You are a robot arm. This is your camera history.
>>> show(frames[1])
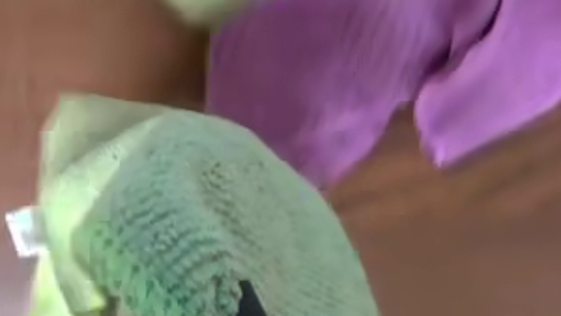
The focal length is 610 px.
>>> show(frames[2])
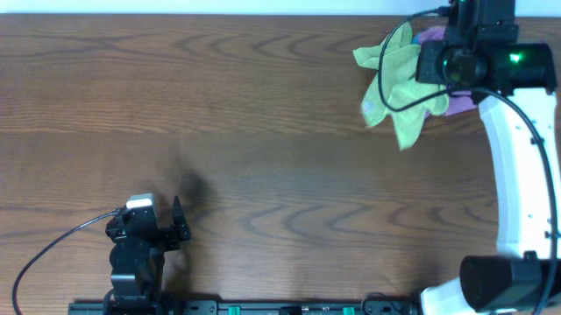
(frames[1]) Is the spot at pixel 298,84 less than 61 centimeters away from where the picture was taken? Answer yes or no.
Yes.
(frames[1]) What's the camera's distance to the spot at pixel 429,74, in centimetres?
32.9 centimeters.
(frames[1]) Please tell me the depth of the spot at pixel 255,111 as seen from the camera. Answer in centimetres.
33.2 centimeters.
